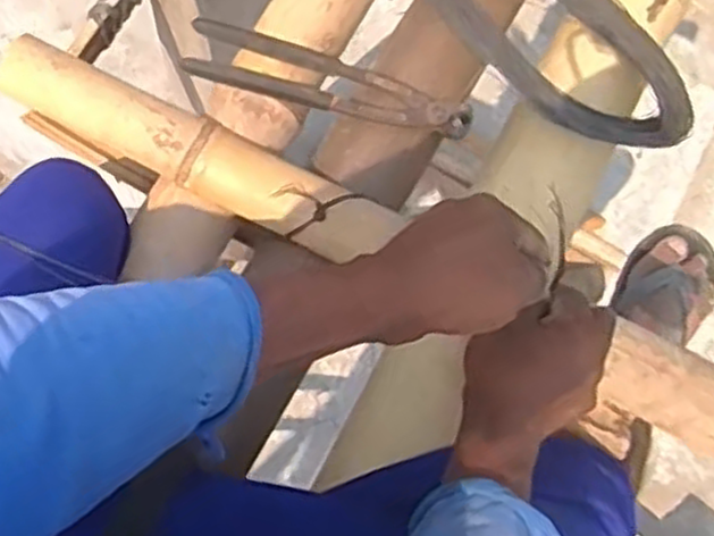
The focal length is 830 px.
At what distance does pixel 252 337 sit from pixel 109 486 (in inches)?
3.56

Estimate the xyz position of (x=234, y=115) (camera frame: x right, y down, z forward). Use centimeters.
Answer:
(-9.5, -11.9, 63.3)

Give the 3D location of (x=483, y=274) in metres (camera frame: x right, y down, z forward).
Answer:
(0.060, 0.002, 0.426)

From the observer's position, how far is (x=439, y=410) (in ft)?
1.93

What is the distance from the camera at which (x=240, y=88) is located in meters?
0.64

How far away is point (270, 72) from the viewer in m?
0.64

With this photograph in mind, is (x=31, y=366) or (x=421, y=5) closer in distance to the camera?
(x=31, y=366)

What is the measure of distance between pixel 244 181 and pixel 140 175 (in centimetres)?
16.1

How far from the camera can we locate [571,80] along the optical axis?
0.66 metres

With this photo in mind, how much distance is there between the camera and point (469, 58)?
0.68 metres

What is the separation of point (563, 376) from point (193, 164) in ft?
0.94

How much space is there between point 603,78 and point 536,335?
0.24m

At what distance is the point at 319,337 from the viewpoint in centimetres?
40.9

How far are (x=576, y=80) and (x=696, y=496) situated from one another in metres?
2.37

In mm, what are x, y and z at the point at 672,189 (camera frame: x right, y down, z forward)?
(970, -259, 2769)

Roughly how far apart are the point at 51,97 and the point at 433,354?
13.60 inches

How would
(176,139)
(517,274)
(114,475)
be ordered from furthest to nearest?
(176,139) → (517,274) → (114,475)

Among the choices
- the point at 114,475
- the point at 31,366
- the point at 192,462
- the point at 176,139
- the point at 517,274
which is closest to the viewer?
the point at 31,366

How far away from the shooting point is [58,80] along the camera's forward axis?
61.0 centimetres

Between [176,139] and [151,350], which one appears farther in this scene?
[176,139]

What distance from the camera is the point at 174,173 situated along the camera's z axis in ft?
1.99

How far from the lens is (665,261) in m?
0.99

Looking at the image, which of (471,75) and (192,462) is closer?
(192,462)
